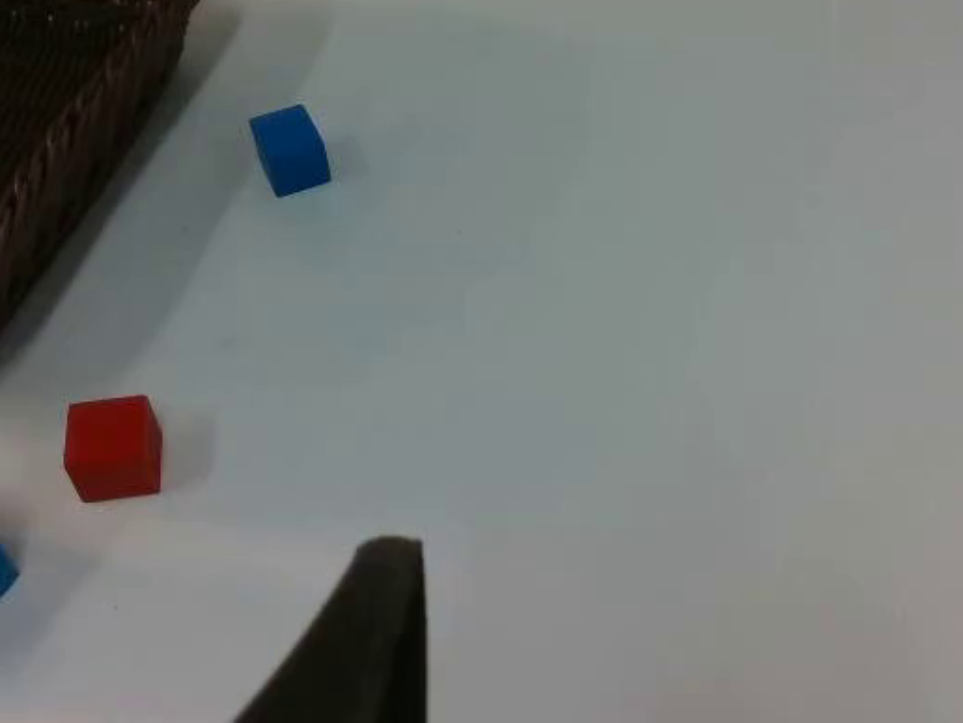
Quick check: how far is the basket at <49, 144> from the small blue block at <290, 150>?
a: 2.4 cm
b: 5.0 cm
c: 21.8 cm
d: 10.4 cm
Answer:
d
From this photo, how wide is the small blue block at <290, 150>?
a: 5.8 cm
b: 3.0 cm
c: 11.1 cm
d: 1.6 cm
Answer:
b
Let's figure out how wide the red block at <116, 447> is.
a: 1.5 cm
b: 3.5 cm
c: 5.4 cm
d: 2.3 cm
Answer:
b
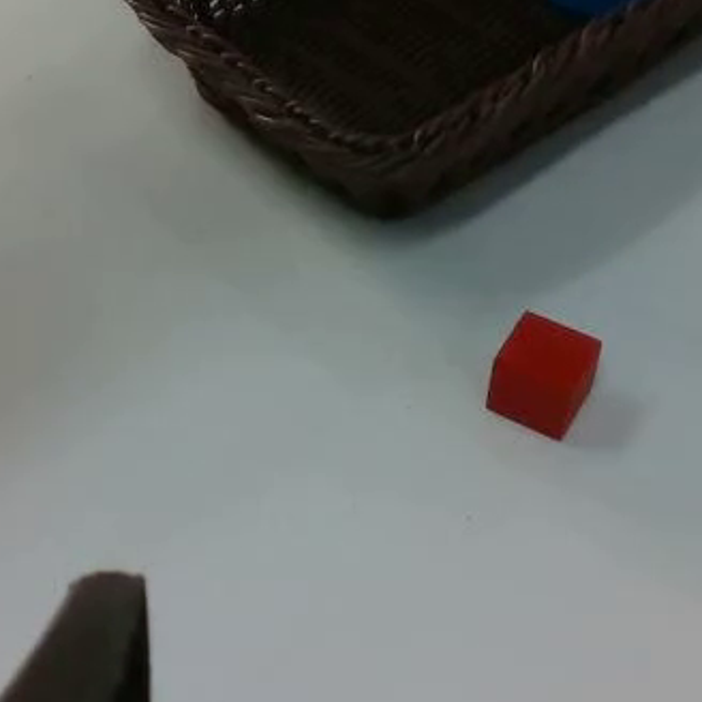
Quick check: how far is the red block at <544, 375> from the basket at <356, 155>?
a: 10.6 cm
b: 6.7 cm
Answer:
a
